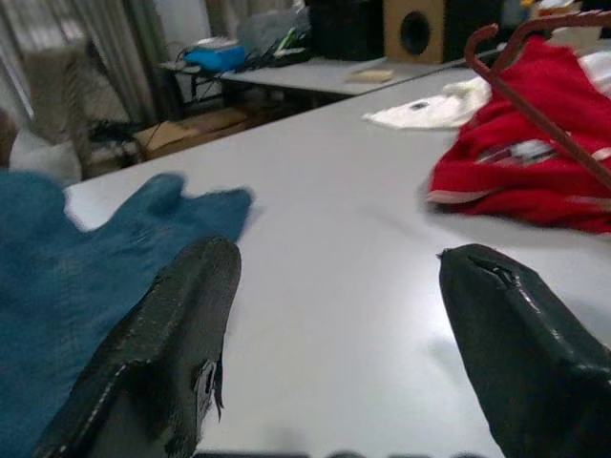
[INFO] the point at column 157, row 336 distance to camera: 6.1 centimeters
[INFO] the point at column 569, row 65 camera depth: 46.2 centimeters
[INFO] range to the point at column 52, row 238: 33.3 centimeters
